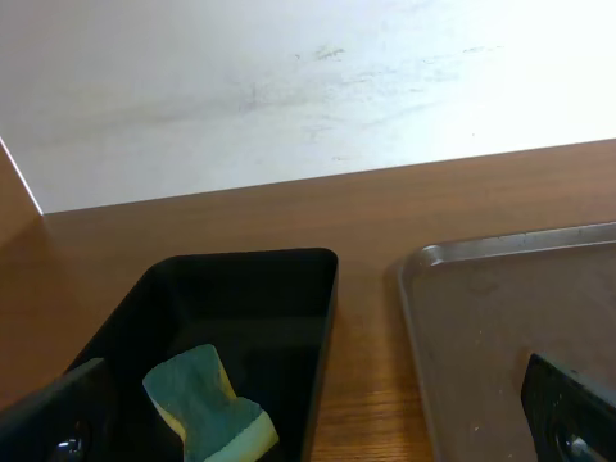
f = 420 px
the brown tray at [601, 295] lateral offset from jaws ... Right 22 centimeters
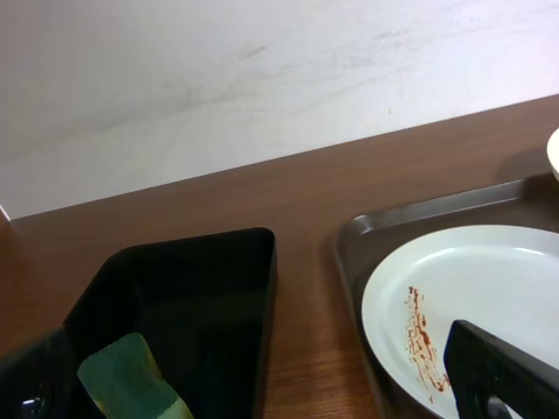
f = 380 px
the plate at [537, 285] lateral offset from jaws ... Right 21 centimeters
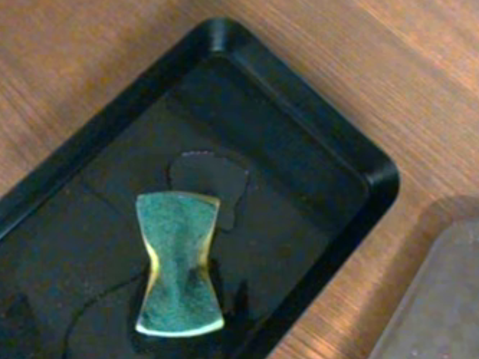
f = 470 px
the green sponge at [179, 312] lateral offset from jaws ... Left 6 centimeters
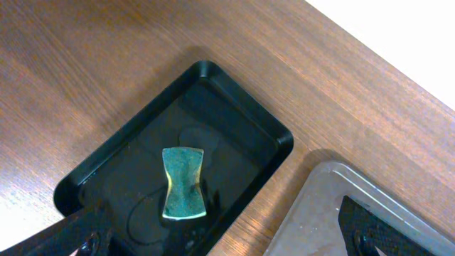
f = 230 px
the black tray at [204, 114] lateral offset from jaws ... Left 4 centimeters
